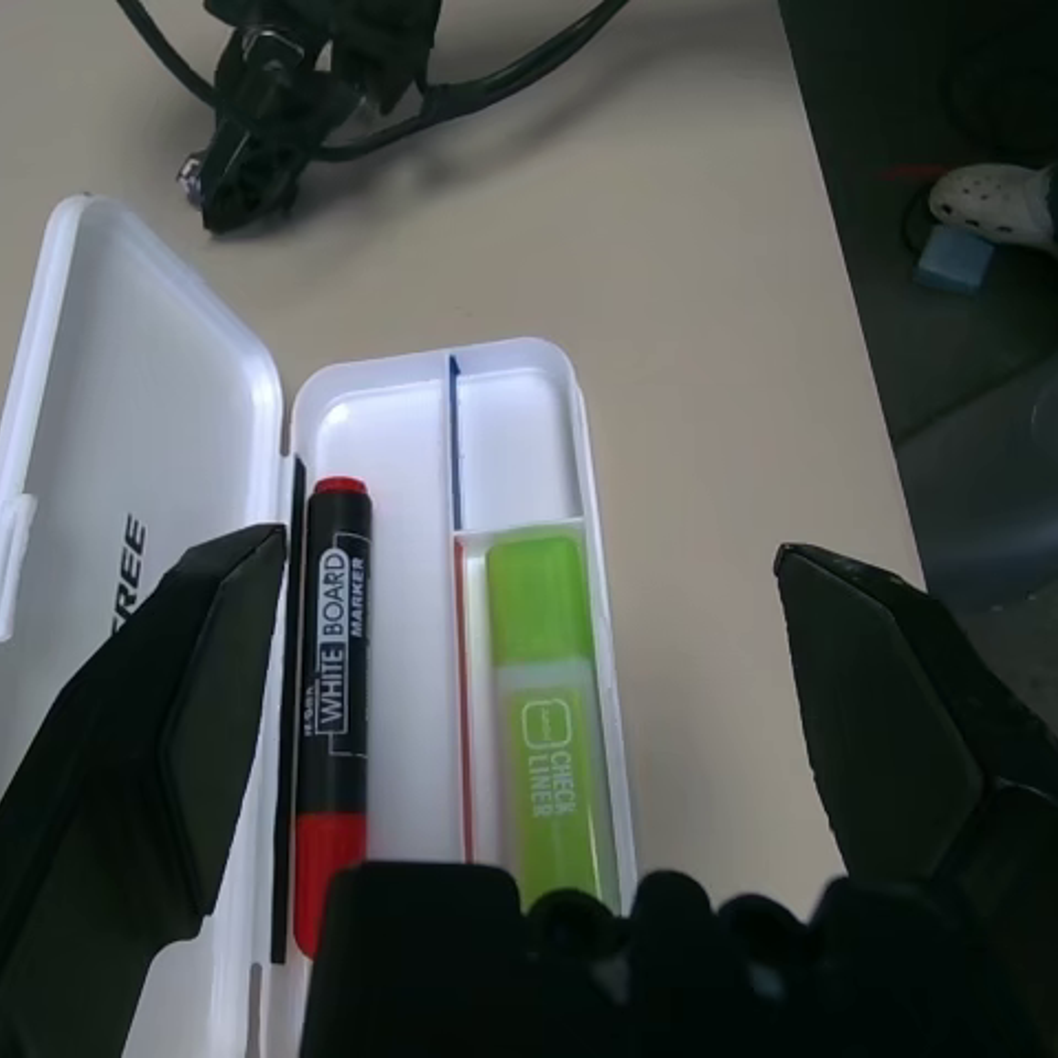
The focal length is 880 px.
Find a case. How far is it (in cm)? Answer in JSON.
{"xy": [142, 452], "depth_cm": 20.8}
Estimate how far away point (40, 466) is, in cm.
17.5
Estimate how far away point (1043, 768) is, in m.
0.07
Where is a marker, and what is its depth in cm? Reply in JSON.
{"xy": [331, 770], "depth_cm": 21.1}
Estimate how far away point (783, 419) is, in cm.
25.1
